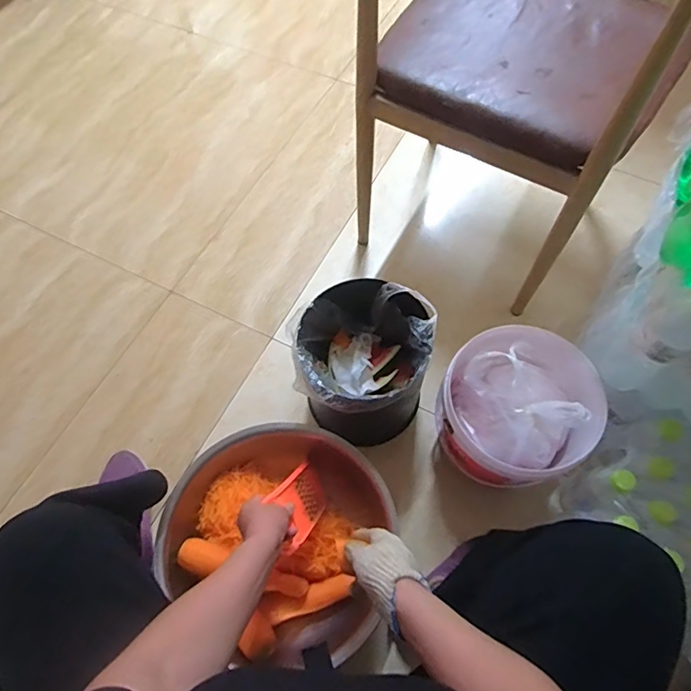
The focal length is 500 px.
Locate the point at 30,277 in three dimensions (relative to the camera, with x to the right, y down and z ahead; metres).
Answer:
(-0.726, -0.158, 1.153)

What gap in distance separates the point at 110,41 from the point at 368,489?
1.550 meters

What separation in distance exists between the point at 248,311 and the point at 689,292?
794 mm

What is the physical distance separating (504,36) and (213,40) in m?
1.046

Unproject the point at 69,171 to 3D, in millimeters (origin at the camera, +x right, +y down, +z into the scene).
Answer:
(-703, -443, 1277)

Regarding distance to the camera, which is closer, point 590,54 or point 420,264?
point 590,54

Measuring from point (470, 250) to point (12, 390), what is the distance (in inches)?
40.80

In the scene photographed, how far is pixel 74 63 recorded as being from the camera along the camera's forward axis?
1464 millimetres

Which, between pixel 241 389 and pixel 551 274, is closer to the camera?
pixel 241 389

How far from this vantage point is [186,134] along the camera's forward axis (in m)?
1.334

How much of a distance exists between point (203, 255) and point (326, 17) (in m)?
0.943

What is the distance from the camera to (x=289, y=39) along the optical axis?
151.1 centimetres

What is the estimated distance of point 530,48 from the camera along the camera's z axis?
2.615 feet

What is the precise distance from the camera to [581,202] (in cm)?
76.3

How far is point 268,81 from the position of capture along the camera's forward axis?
4.698 ft

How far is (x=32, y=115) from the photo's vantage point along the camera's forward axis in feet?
4.555

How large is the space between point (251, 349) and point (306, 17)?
1150 mm

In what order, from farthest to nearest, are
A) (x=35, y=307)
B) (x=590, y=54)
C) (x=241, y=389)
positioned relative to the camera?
1. (x=35, y=307)
2. (x=241, y=389)
3. (x=590, y=54)

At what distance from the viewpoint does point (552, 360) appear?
769 mm

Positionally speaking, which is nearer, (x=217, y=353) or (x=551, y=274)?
(x=217, y=353)

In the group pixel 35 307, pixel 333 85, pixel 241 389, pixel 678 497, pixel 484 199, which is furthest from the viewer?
pixel 333 85

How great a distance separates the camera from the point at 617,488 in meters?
0.684

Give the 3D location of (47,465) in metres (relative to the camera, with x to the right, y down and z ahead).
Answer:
(-0.574, 0.231, 0.964)
